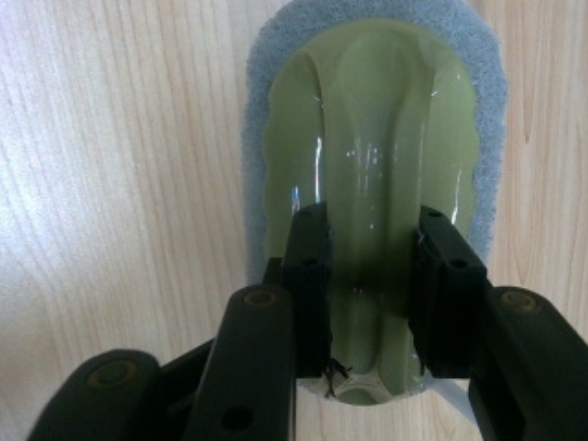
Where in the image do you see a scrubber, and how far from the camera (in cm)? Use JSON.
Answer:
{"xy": [370, 120], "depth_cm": 8.7}

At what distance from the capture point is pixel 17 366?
0.176m

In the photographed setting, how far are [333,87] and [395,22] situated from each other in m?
0.021

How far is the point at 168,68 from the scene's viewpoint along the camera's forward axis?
17.2 cm

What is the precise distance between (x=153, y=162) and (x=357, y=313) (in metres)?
0.122

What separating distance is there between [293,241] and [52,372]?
0.509 feet

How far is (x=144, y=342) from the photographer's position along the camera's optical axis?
0.631 feet

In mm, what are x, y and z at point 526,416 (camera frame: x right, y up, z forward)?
(32, -27, 53)

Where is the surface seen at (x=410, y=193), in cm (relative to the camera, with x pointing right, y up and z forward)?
(2.6, 0.6, 8.8)

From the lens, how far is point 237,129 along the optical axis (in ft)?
0.610

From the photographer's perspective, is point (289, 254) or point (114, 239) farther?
point (114, 239)

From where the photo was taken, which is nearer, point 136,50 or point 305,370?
point 305,370

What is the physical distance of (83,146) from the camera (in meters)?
0.168

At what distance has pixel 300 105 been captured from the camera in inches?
3.72

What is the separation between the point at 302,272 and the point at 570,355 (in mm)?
45

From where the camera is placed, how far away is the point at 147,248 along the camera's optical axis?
18.4 centimetres

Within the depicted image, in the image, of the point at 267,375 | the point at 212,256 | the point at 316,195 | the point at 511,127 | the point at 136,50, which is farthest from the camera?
the point at 511,127

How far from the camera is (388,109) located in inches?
3.42
